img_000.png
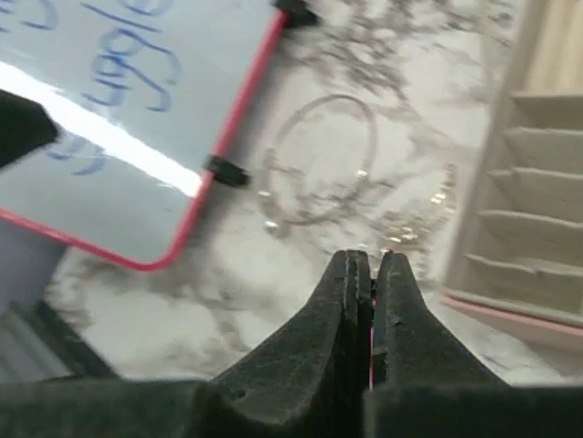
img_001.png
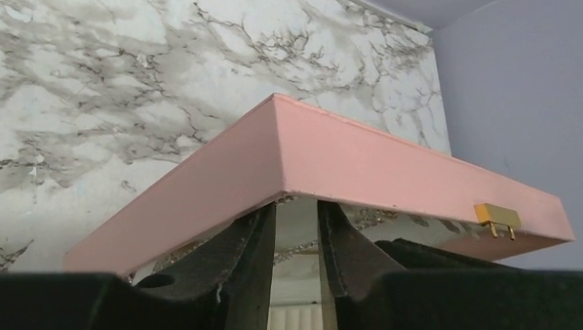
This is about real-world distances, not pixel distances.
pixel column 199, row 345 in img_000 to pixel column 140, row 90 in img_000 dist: 21.1 cm.
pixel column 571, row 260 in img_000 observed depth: 26.7 cm.
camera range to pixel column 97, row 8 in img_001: 32.8 cm.
